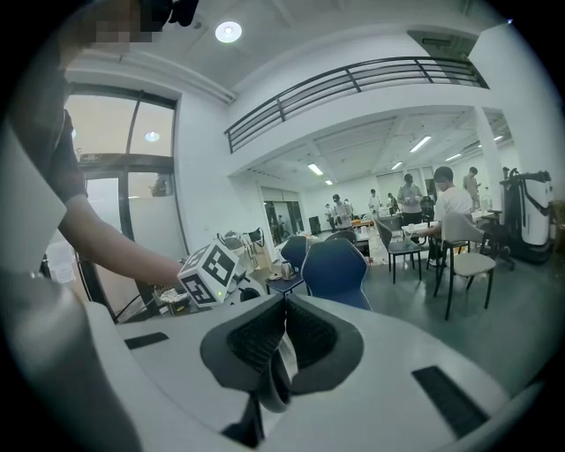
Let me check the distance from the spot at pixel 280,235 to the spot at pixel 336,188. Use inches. 153.9 in
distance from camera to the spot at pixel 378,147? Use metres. 3.334 m
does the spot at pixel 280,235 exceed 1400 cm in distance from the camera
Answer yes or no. No
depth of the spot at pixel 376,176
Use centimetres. 570.3 cm
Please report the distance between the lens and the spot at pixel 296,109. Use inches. 91.2 in
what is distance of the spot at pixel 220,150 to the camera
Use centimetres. 306.7 cm
